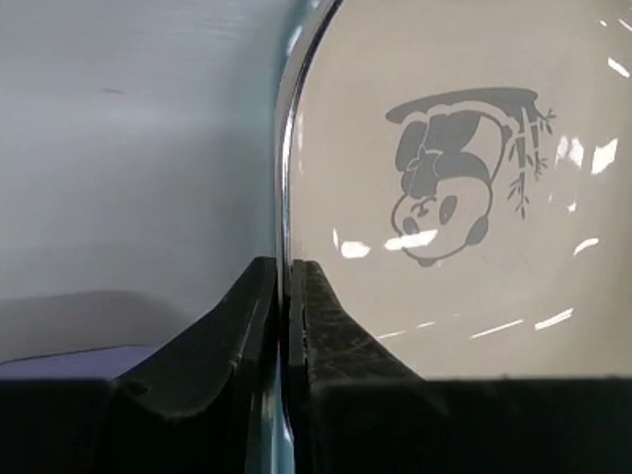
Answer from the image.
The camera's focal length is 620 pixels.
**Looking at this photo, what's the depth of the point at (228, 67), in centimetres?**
32.5 centimetres or so.

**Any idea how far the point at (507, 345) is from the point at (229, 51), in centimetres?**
Close to 21.2 centimetres.

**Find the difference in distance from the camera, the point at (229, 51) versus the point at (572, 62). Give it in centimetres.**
The point at (229, 51) sits 14.6 centimetres further back.

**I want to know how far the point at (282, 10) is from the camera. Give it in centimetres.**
33.0 centimetres from the camera.

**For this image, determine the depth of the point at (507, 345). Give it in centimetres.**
Maybe 20.0 centimetres.

